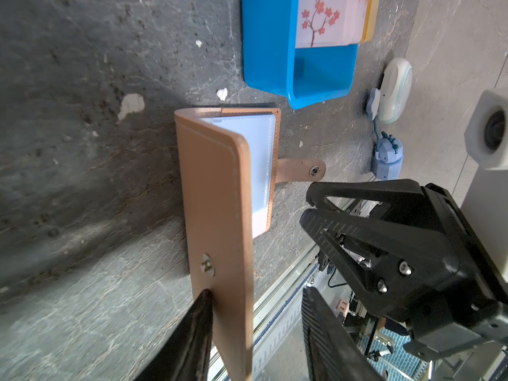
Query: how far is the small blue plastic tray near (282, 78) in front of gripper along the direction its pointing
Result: 2.2 in
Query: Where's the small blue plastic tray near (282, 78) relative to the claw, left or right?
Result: Right
